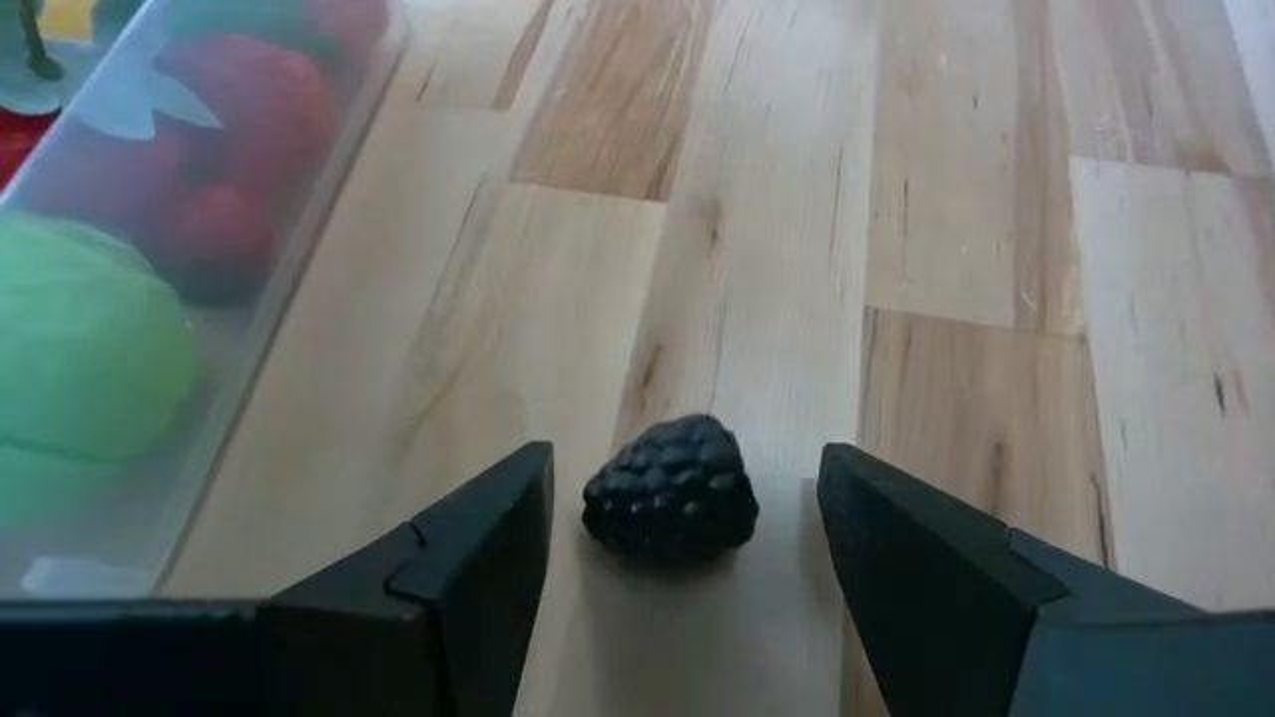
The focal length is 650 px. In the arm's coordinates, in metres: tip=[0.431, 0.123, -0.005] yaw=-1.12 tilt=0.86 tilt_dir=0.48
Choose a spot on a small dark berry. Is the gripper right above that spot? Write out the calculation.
Small dark berry: at (670, 488)
Spot straight below the gripper: (702, 477)
Gap right in the picture ≈ -0.005 m
Gap up in the picture ≈ -0.006 m
Picture right, in the arm's axes = (cos(yaw), sin(yaw)) = (cos(-1.12), sin(-1.12)) = (0.436, -0.900)
Picture up, in the arm's axes = (-sin(yaw), cos(yaw)) = (0.900, 0.436)
Move = gap right × picture right + gap up × picture up = -0.005 × (0.436, -0.900) + (-0.006) × (0.900, 0.436) = (-0.008, 0.002) m
New position = tip + move = (0.431, 0.123) + (-0.008, 0.002) = (0.423, 0.125) m
Distance to move = √((-0.008)² + 0.002²) = 0.008 m
Lined up (within 0.02 m)? 0.008 < 0.02, so yes
